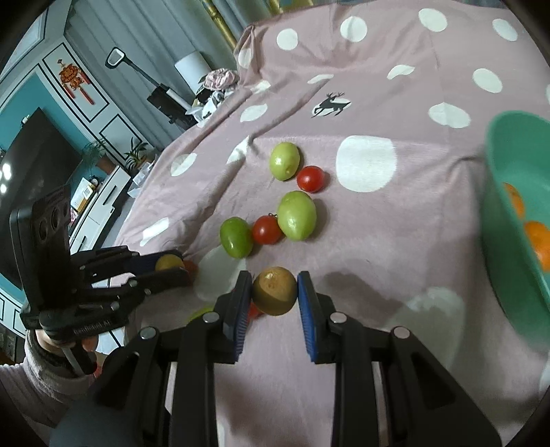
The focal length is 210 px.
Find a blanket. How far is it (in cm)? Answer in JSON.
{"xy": [378, 248], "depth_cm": 15.6}
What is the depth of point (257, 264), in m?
0.201
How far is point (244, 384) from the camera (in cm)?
13.2
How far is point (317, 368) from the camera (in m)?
0.124
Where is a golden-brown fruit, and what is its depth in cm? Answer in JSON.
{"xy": [274, 292], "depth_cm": 11.1}
